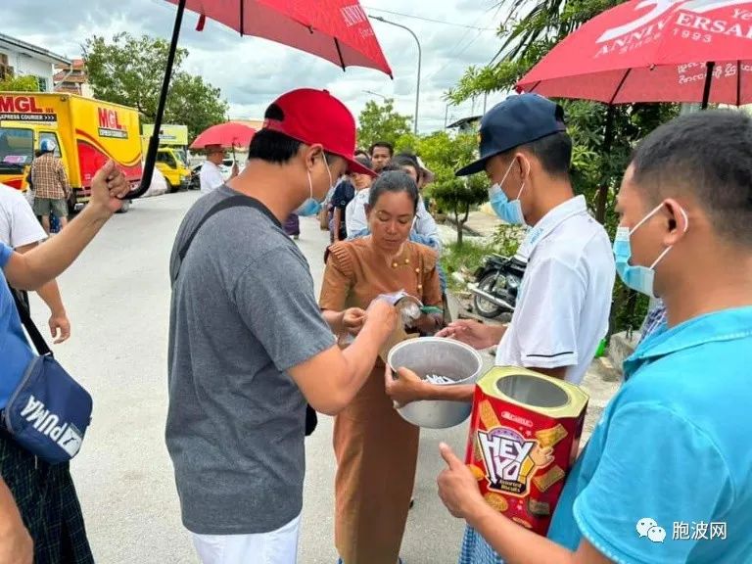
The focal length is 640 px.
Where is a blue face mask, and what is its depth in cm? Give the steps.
Pixel: (636, 270)
Opposite edges: (631, 287), (659, 204)
Size in pixels = sqrt((659 - 631)^2 + (287 - 204)^2) = 88 px
Real size ≈ 14.5 cm
Depth = focal length * real size / size in pixels = 640 * 14.5 / 88 = 105.5 cm
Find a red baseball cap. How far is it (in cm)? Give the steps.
Pixel: (318, 123)
Opposite edges: (279, 97), (377, 174)
Size in pixels = sqrt((377 - 279)^2 + (174 - 97)^2) = 125 px
Real size ≈ 24.0 cm
Depth = focal length * real size / size in pixels = 640 * 24.0 / 125 = 122.9 cm
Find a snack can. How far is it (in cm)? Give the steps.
Pixel: (524, 441)
Opposite edges: (522, 525), (526, 370)
Size in pixels = sqrt((526 - 522)^2 + (525 - 370)^2) = 155 px
Real size ≈ 23.5 cm
Depth = focal length * real size / size in pixels = 640 * 23.5 / 155 = 97.0 cm
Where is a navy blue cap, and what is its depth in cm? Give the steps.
Pixel: (515, 126)
Opposite edges: (454, 173), (555, 103)
Size in pixels = sqrt((555 - 454)^2 + (173 - 103)^2) = 123 px
Real size ≈ 26.6 cm
Depth = focal length * real size / size in pixels = 640 * 26.6 / 123 = 138.4 cm
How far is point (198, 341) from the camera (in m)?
1.151
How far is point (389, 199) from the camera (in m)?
1.791
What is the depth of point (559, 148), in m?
1.379
